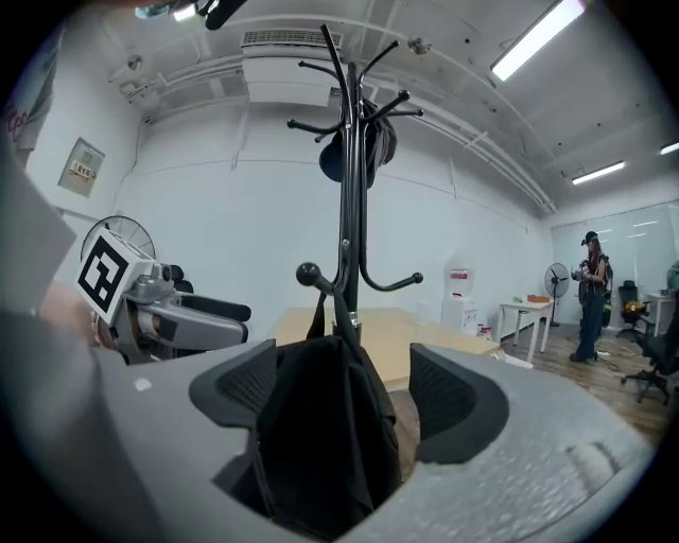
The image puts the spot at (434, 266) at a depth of 1.6 metres.
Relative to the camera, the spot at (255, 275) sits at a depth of 1.2 metres.
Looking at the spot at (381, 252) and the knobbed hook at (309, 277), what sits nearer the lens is the knobbed hook at (309, 277).
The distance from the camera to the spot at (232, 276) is 1.2 metres.
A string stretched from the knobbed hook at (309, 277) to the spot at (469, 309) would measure 1.8 metres.
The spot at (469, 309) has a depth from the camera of 1.3 metres.
